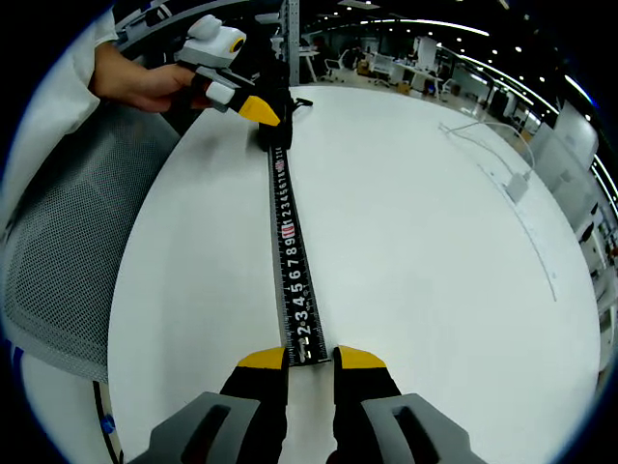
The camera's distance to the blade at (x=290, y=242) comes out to 6.3 inches.
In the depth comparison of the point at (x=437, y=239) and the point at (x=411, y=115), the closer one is the point at (x=437, y=239).
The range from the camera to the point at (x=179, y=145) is 11.1 inches.
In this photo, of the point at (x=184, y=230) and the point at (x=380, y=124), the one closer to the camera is the point at (x=184, y=230).
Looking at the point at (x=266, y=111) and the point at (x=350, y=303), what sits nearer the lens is the point at (x=350, y=303).
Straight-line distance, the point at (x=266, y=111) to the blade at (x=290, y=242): 6.1 inches.
